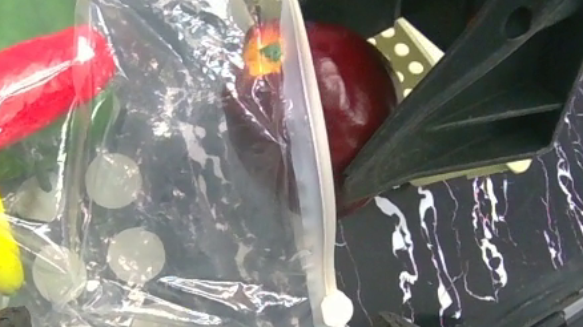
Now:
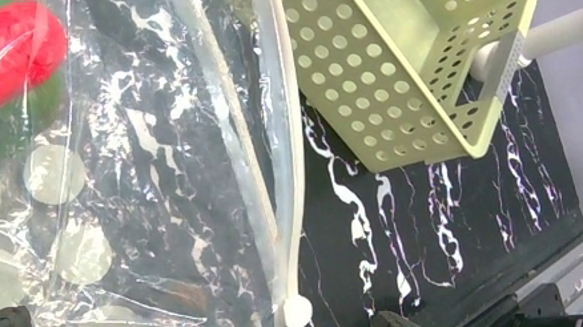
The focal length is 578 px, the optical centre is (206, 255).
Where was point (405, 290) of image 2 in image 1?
[446, 302]
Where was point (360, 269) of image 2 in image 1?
[400, 279]
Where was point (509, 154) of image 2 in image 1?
[559, 171]
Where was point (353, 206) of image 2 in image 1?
[395, 218]
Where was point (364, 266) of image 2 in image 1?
[404, 277]
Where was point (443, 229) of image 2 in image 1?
[487, 243]
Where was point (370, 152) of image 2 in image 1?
hidden
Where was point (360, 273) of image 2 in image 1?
[399, 283]
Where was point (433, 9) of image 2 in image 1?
hidden
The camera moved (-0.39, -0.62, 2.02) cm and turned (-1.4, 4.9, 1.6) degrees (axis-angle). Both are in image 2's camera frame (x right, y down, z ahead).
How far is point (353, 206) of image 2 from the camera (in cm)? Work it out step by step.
Match in image 1: (395, 218)
Lens distortion: small
With the camera's turn undone = (395, 218) rotated by (1.4, -4.9, -1.6) degrees = (341, 200)
Shift in x = 341 - 353 = -12 px
Pixels from centre = 341 - 206 = 135 px
Depth = (focal length * move right - pixels from centre * move ahead) / shift = (578 * (-0.39) - 135 * 2.02) / (-12) = (-225.42 - 272.7) / (-12) = -498.12 / (-12) = 41.5 cm
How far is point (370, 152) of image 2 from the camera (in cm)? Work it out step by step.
Match in image 1: hidden, so can't triangulate
Estimated depth ~ 41.0 cm
